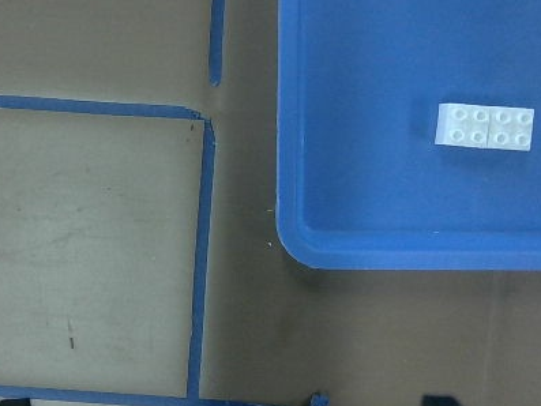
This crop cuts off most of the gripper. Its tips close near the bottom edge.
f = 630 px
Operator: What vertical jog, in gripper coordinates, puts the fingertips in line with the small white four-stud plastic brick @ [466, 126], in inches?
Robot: 2.4 inches up
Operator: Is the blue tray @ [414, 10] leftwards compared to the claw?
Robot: no
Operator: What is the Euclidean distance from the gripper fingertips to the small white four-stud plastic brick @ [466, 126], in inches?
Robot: ~15.3 inches
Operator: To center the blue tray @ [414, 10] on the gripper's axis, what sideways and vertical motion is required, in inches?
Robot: 6.7 inches right / 6.0 inches up
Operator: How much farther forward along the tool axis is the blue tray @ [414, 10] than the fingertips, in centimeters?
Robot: ~34.8 centimeters
